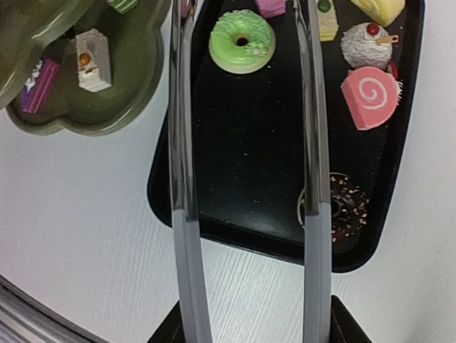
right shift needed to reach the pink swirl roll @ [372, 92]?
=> yes
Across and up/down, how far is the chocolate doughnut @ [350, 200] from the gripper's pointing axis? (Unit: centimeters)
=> Aligning the claw with the chocolate doughnut @ [350, 200] in the gripper frame takes 8.8 centimeters right and 8.2 centimeters down.
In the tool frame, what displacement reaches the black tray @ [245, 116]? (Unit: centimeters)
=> The TCP reaches the black tray @ [245, 116] after a tool-frame translation of 1.2 centimeters left, 2.4 centimeters down and 25.2 centimeters forward.
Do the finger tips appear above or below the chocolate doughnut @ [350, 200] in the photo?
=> In the photo, the finger tips are below the chocolate doughnut @ [350, 200].
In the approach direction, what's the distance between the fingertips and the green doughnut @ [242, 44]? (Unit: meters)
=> The axial distance from the jaws to the green doughnut @ [242, 44] is 0.266 meters.
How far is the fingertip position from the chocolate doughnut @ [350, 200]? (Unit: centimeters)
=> The chocolate doughnut @ [350, 200] sits 21.5 centimeters from the gripper's fingertips.
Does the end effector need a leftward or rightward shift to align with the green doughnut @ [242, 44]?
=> The side of the gripper that the green doughnut @ [242, 44] is on is the left.
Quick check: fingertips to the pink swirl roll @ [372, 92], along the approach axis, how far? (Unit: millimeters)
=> Projected onto the approach axis, the distance from the fingertips to the pink swirl roll @ [372, 92] comes to 224 millimeters.
